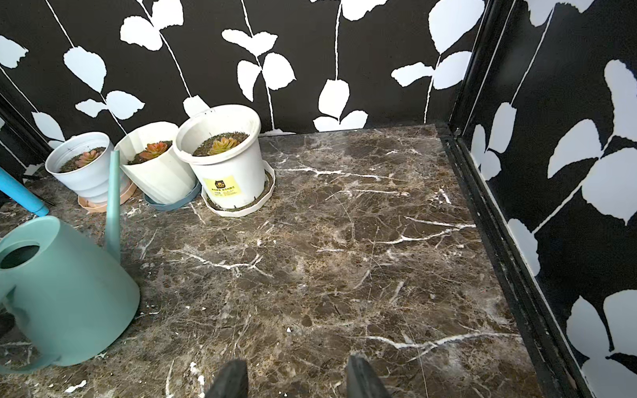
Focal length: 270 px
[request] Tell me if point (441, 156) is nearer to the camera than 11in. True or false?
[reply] false
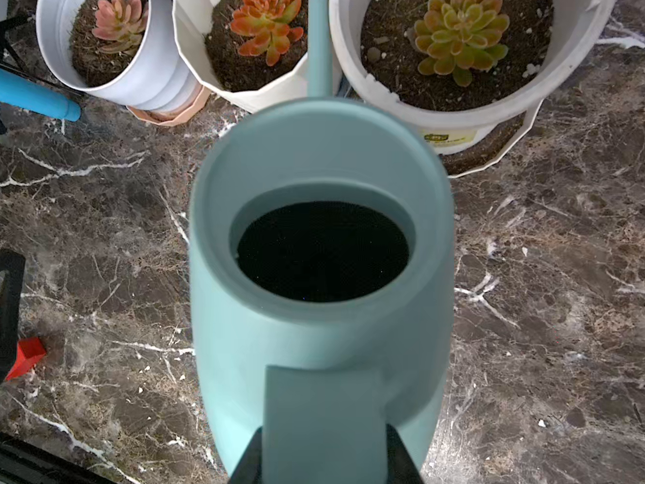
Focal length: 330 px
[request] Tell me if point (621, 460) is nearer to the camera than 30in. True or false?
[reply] true
